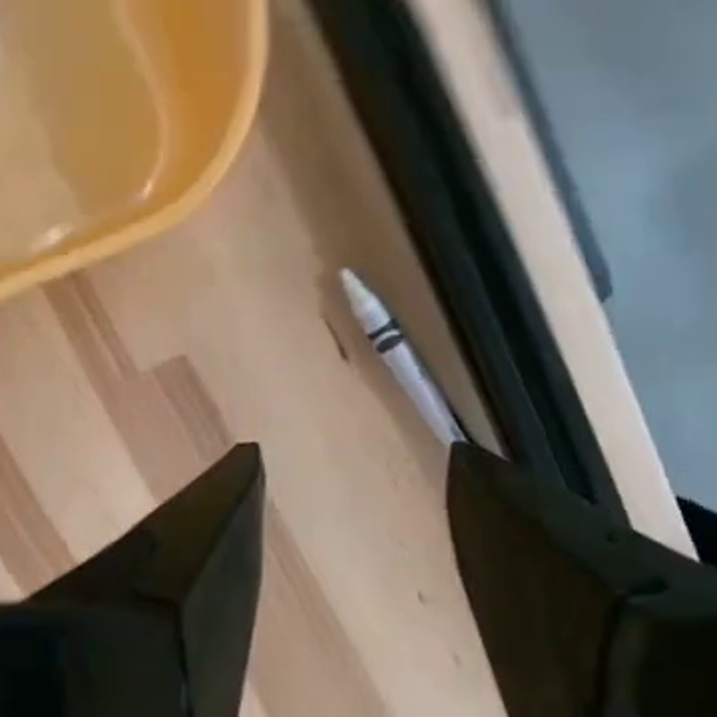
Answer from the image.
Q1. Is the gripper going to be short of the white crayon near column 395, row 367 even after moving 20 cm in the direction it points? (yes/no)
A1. no

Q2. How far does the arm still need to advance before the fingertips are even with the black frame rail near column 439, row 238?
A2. About 0.08 m.

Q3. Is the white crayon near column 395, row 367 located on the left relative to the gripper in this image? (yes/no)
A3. no

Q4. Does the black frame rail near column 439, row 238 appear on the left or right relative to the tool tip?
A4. It's right for the black frame rail near column 439, row 238.

